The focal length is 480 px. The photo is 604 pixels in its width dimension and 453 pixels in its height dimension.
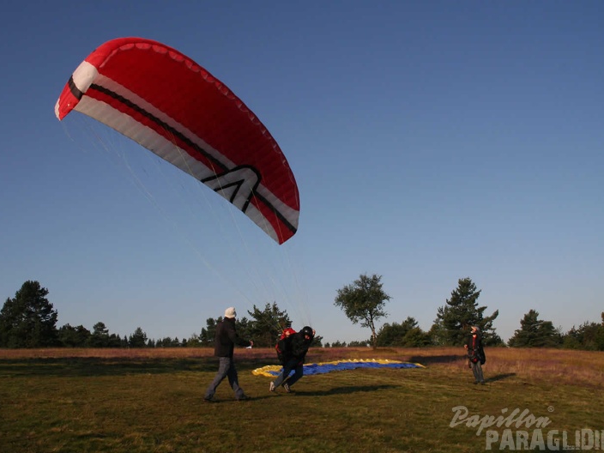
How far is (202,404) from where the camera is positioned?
8724 millimetres

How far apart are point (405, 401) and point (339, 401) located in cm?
149

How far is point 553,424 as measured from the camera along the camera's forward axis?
347 inches

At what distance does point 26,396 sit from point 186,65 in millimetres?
7517

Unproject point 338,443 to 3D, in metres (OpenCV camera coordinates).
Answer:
(0.49, 2.92, 6.52)

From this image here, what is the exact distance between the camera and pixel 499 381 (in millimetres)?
15150

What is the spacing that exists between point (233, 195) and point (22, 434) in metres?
8.63

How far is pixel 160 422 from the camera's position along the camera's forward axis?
7.05 meters

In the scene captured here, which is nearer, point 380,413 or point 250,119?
point 380,413

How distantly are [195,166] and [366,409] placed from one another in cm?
770

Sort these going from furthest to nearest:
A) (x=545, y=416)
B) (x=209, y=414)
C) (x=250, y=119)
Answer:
(x=250, y=119) > (x=545, y=416) > (x=209, y=414)

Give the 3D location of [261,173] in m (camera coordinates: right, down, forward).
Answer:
(-1.15, -1.48, 13.51)

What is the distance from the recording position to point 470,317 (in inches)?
2525

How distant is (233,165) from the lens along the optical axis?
13.2 m

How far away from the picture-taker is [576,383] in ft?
49.7

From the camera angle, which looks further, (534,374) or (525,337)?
(525,337)

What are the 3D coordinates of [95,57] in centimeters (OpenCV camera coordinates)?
(-430, -351, 996)

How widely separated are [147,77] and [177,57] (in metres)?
0.88

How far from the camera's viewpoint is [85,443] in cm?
577

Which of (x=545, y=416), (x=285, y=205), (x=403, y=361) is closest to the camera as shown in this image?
(x=545, y=416)

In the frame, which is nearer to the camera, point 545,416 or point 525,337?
point 545,416

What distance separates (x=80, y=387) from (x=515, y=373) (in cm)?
1429

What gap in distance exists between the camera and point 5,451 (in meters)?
5.30
